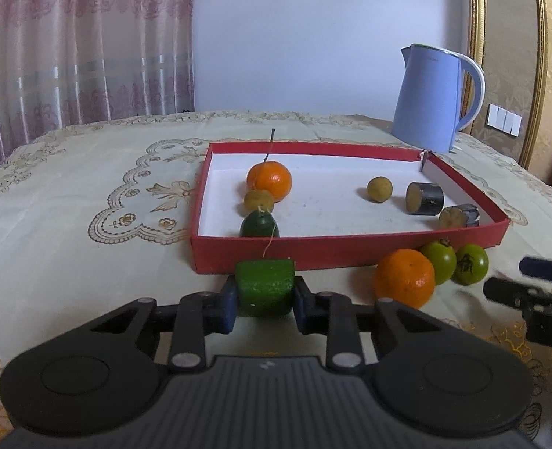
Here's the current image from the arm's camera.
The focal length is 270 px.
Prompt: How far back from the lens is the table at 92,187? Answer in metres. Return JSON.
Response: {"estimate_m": 0.279}

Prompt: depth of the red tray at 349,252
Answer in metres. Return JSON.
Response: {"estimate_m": 0.187}

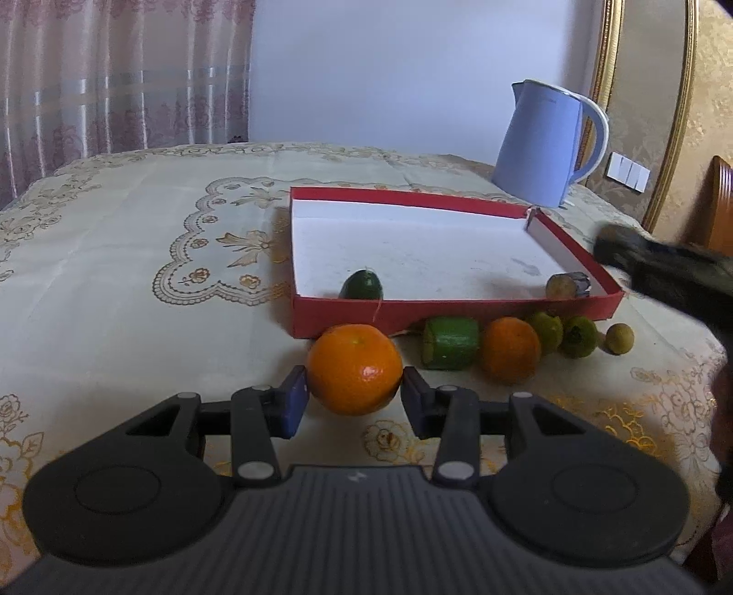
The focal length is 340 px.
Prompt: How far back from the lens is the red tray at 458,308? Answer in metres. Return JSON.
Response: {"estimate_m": 0.215}

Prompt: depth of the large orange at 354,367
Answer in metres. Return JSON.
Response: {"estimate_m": 0.131}

